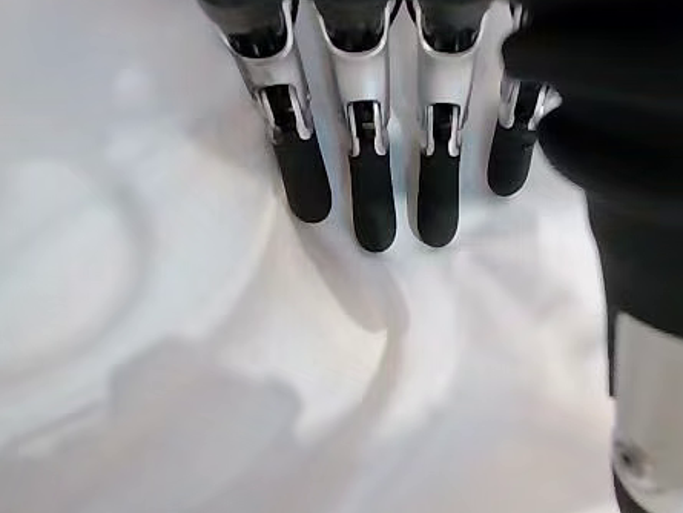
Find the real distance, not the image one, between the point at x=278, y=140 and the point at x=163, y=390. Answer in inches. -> 3.6 in.
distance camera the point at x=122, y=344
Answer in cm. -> 16.9 cm.
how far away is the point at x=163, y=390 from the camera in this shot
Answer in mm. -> 165 mm.
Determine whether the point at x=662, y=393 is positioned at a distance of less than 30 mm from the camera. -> No.
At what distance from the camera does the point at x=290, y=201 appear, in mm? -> 163 mm.
